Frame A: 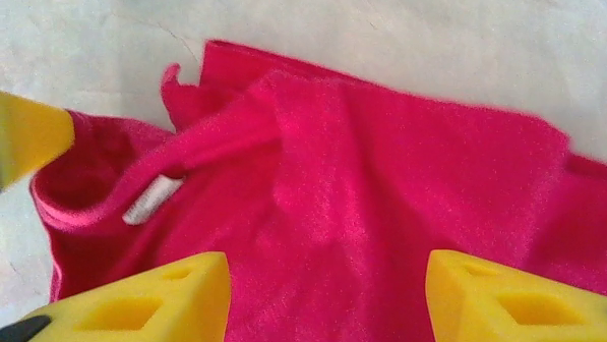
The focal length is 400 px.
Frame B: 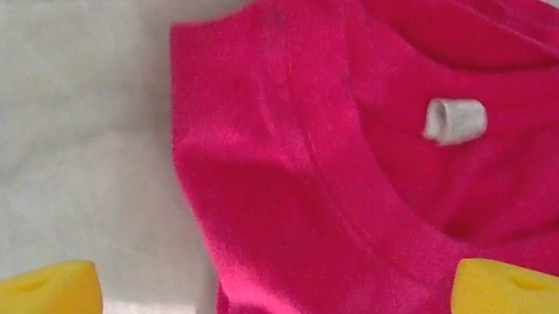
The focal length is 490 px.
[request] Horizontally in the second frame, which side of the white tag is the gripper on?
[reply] left
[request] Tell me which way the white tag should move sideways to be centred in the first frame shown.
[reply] right
